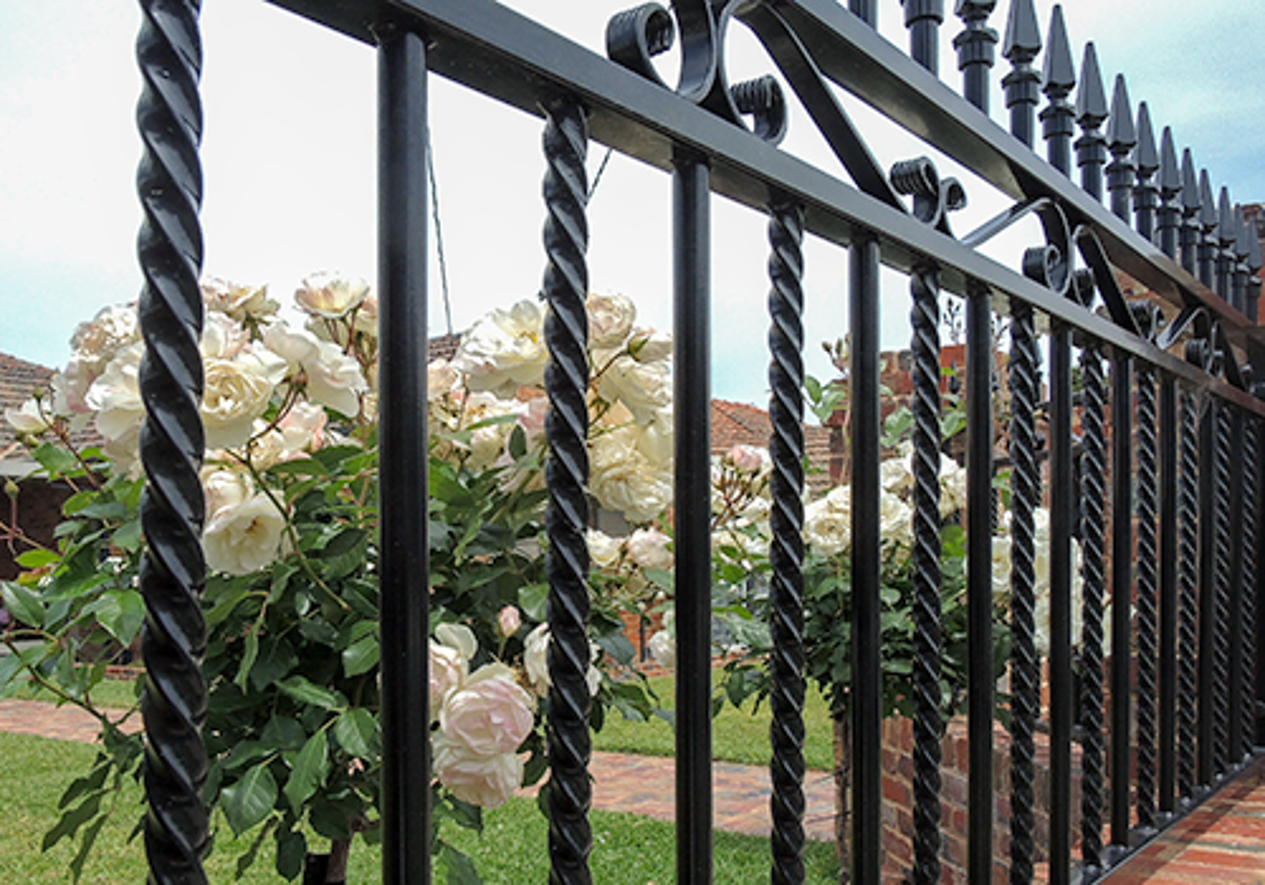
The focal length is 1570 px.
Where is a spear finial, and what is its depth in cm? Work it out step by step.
Location: (1089, 125)
Endpoints: (1089, 44), (1091, 195)
Apparent size = √((1091 − 1089)² + (195 − 44)²) = 151 px
Actual size ≈ 21.5 cm
Distance = focal length × actual size / apparent size = 1570 × 21.5 / 151 = 223.5 cm
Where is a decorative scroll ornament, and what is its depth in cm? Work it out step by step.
Location: (929, 193)
Endpoints: (899, 163), (952, 231)
Apparent size = √((952 − 899)² + (231 − 163)²) = 86 px
Actual size ≈ 9.7 cm
Distance = focal length × actual size / apparent size = 1570 × 9.7 / 86 = 177.1 cm
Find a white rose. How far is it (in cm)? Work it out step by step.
Location: (239, 395)
Endpoints: (208, 446), (264, 352)
Apparent size = √((264 − 208)² + (446 − 352)²) = 109 px
Actual size ≈ 9.7 cm
Distance = focal length × actual size / apparent size = 1570 × 9.7 / 109 = 139.7 cm
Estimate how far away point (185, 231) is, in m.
1.167
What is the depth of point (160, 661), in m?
1.157
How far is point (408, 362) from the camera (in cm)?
125.9
